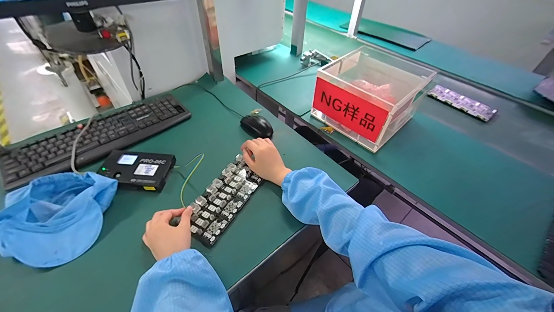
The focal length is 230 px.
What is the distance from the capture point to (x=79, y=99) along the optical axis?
1.527m

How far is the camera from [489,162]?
66.6 cm

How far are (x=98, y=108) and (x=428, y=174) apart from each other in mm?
2015

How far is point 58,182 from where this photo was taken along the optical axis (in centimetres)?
50.3

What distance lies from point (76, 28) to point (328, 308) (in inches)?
34.21

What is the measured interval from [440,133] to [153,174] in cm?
85.0

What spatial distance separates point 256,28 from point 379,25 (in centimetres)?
75.0

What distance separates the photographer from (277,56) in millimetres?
1086

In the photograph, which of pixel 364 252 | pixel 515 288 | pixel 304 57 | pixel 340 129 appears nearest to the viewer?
pixel 515 288

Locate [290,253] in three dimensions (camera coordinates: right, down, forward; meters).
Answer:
(0.061, 0.430, 1.026)

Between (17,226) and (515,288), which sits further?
(17,226)

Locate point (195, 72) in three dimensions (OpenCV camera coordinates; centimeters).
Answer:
(-29.7, -30.3, 84.8)

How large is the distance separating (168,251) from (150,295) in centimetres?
6.6

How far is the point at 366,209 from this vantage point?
1.353ft

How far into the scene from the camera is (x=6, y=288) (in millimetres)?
405

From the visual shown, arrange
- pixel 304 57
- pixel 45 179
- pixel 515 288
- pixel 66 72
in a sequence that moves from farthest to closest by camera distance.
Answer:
pixel 66 72
pixel 304 57
pixel 45 179
pixel 515 288

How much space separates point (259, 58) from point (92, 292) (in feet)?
3.225

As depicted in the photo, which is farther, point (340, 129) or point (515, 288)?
point (340, 129)

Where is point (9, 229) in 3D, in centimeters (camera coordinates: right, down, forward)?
(-47.0, 12.9, 41.0)

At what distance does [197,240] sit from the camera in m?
0.467

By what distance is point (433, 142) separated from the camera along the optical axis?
73.8 centimetres

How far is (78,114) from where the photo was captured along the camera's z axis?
1.595m

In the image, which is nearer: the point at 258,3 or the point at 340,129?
the point at 340,129
